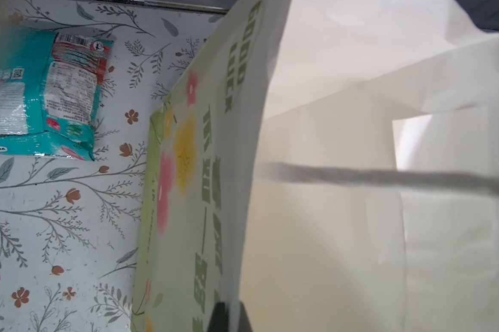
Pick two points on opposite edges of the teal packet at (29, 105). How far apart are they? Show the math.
True size ≈ 13.2 cm
Edge pixels: (21, 154), (42, 30)
Size in the image = √((42 − 21)² + (154 − 30)²) = 126 px
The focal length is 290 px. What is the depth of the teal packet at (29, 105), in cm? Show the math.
Depth = focal length × true size / size in the image = 290 × 13.2 / 126 = 30.4 cm
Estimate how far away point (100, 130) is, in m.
0.346
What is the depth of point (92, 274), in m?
0.315
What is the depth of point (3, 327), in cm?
28.8
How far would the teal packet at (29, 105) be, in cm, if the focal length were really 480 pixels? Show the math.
Depth = focal length × true size / size in the image = 480 × 13.2 / 126 = 50.3 cm
